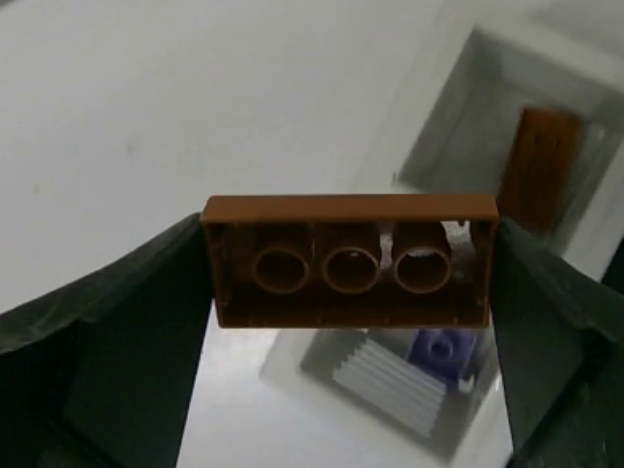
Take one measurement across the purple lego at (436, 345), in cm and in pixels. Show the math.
True size ≈ 3.1 cm
Edge pixels: (417, 336), (469, 361)
Size in pixels = √((469 - 417)² + (361 - 336)²) = 58 px
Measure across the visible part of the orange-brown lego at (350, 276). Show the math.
True size ≈ 2.9 cm
Edge pixels: (350, 196), (351, 326)
Size in pixels = √((351 - 350)² + (326 - 196)²) = 130 px
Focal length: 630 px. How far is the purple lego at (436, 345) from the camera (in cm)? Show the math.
Distance = focal length · true size / size in pixels = 630 · 3.1 / 58 = 33.7 cm
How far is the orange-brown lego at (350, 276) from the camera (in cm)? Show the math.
Distance = focal length · true size / size in pixels = 630 · 2.9 / 130 = 14.1 cm
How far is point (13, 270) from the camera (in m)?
0.453
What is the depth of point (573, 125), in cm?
34.2
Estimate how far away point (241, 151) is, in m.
0.423
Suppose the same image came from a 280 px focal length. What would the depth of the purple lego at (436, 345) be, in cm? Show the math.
Distance = focal length · true size / size in pixels = 280 · 3.1 / 58 = 15.0 cm
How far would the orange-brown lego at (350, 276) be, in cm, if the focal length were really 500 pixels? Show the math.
Distance = focal length · true size / size in pixels = 500 · 2.9 / 130 = 11.2 cm
